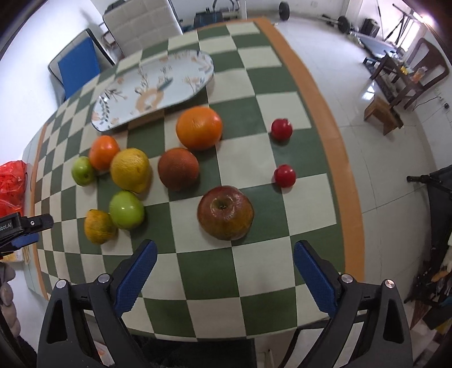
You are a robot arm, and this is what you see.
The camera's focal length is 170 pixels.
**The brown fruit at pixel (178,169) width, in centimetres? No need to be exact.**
5 centimetres

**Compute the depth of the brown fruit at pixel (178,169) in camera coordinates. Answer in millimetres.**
201 millimetres

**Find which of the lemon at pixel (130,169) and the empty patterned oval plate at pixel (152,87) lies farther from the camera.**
The empty patterned oval plate

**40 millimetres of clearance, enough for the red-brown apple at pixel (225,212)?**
No

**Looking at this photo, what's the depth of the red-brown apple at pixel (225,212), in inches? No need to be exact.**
7 inches

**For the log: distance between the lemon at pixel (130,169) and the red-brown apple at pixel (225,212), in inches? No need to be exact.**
5 inches

